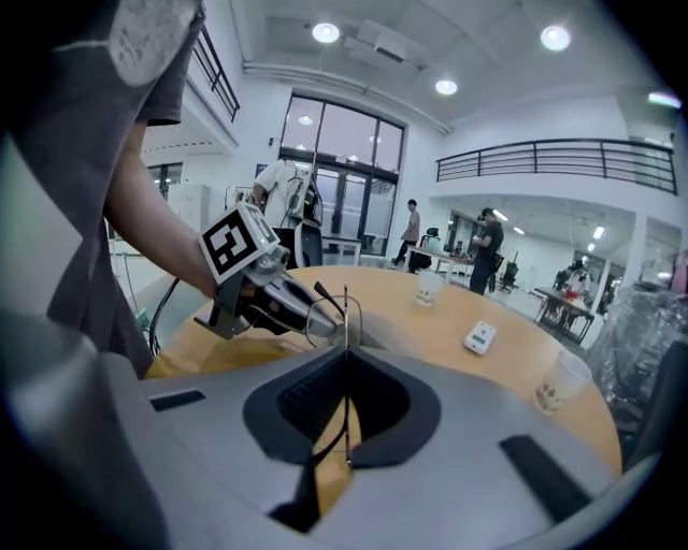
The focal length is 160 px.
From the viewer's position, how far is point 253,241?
14.4 cm

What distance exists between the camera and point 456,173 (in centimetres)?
365.6

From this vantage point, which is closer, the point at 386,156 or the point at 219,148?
the point at 219,148

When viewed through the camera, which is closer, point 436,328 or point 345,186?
point 436,328

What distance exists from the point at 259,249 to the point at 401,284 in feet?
1.830

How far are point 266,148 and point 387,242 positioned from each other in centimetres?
425.3

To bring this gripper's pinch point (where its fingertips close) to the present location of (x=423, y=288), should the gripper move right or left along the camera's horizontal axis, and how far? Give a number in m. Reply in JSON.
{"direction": "right", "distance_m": 0.232}

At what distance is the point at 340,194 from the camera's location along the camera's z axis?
432.8cm

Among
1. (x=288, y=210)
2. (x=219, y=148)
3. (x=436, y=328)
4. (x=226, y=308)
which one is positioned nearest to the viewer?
(x=226, y=308)

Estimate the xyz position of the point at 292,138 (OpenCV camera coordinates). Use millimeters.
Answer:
(-1391, -3464, 3496)

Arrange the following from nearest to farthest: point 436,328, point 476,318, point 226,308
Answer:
point 226,308 → point 436,328 → point 476,318

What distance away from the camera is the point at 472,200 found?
3627mm

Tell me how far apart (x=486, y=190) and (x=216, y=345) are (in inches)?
188.85

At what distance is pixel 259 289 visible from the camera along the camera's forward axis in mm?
161

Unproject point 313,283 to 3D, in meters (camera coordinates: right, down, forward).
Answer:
(-0.102, 0.045, 0.507)

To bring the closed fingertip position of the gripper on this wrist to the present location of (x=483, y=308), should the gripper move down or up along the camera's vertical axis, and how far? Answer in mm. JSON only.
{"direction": "down", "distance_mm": 88}

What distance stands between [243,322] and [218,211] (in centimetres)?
456.2

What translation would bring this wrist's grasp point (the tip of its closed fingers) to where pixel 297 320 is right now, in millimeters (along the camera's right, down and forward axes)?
(-48, 6, 70)

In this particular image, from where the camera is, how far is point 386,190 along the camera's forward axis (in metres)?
4.598

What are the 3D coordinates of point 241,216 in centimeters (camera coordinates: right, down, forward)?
(-10.6, -5.3, 14.4)

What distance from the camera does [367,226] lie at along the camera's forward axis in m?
4.802

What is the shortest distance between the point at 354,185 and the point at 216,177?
11.970ft

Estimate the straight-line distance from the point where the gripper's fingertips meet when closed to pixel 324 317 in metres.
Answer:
0.100

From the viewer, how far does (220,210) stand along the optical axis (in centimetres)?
328.2

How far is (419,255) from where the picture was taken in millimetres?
2989

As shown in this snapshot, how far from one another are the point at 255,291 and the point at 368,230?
16.102 ft

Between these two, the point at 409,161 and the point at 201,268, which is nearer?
the point at 201,268
